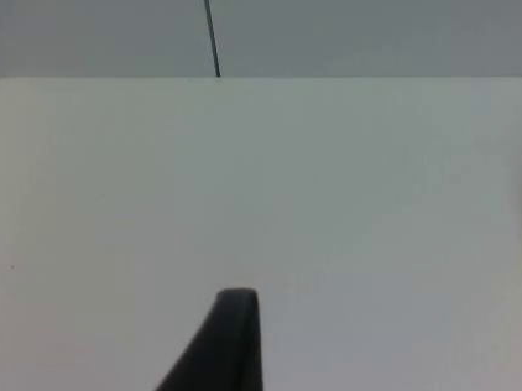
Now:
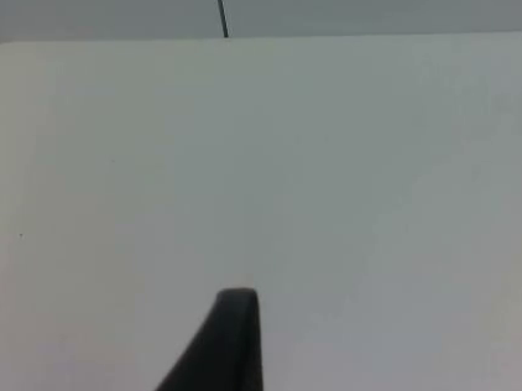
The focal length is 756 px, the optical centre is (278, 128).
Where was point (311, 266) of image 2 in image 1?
[297, 303]
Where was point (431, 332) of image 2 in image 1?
[413, 370]
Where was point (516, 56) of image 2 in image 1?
[499, 101]
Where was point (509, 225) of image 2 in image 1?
[490, 266]
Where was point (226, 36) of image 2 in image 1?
[218, 75]
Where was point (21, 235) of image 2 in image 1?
[13, 269]
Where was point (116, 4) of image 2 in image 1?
[113, 44]
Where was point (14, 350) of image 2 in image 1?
[2, 383]
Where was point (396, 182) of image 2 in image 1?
[382, 222]
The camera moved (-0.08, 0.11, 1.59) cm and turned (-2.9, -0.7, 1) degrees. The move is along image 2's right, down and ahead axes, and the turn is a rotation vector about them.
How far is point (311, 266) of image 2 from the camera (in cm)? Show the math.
In image 1: (297, 303)
Lens distortion: small
Without the rotation = (297, 303) rotated by (2.9, 0.7, -1) degrees = (309, 263)
Shift in y = 263 - 266 = -3 px, too small to triangulate
Depth by eye ≈ 50.5 cm
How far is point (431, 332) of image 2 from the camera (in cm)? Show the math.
In image 1: (413, 370)
Lens distortion: small
Without the rotation = (413, 370) rotated by (2.9, 0.7, -1) degrees = (424, 327)
Shift in x = 424 - 431 = -7 px, too small to triangulate
Depth by eye ≈ 47.3 cm
